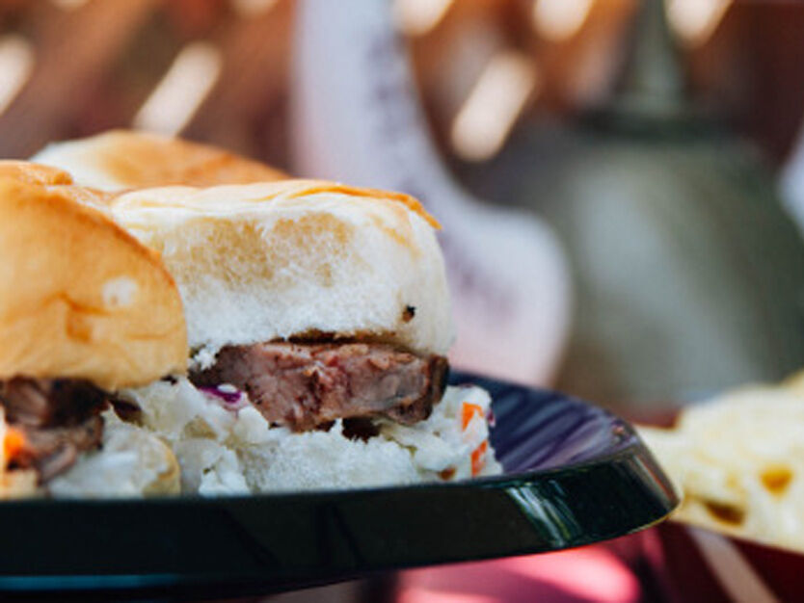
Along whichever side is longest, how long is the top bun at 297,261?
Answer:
62 millimetres
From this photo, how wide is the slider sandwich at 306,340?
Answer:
65 millimetres
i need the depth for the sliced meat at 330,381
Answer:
363 millimetres
